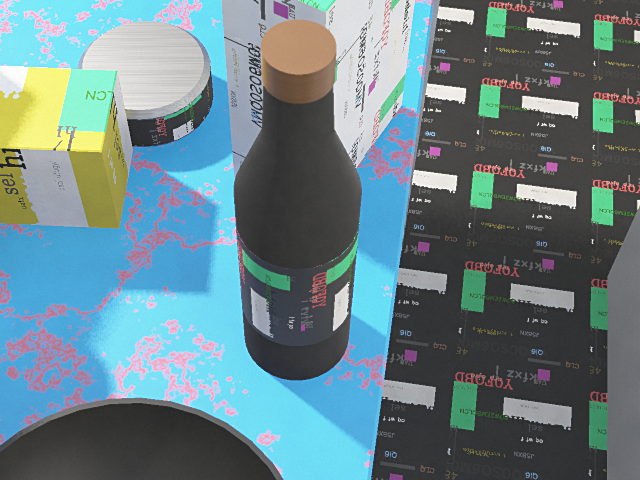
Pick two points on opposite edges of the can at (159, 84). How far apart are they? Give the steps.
Actual size ≈ 8.6 cm
Edges: (118, 26), (192, 130)
Apparent size = √((192 − 118)² + (130 − 26)²) = 128 px
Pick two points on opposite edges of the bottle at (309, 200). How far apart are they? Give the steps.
Actual size ≈ 5.8 cm
Edges: (234, 200), (360, 200)
Apparent size = 360 − 234 = 126 px
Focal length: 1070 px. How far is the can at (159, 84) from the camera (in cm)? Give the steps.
Distance = focal length × actual size ÷ apparent size = 1070 × 8.6 ÷ 128 = 71.9 cm
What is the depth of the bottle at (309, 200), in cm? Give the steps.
Distance = focal length × actual size ÷ apparent size = 1070 × 5.8 ÷ 126 = 49.3 cm
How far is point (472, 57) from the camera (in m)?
2.007
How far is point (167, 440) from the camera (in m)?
0.548
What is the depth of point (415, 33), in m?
0.752
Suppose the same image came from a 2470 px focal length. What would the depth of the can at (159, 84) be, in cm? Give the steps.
Distance = focal length × actual size ÷ apparent size = 2470 × 8.6 ÷ 128 = 166.0 cm
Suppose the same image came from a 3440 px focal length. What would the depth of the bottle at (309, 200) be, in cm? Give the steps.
Distance = focal length × actual size ÷ apparent size = 3440 × 5.8 ÷ 126 = 158.3 cm
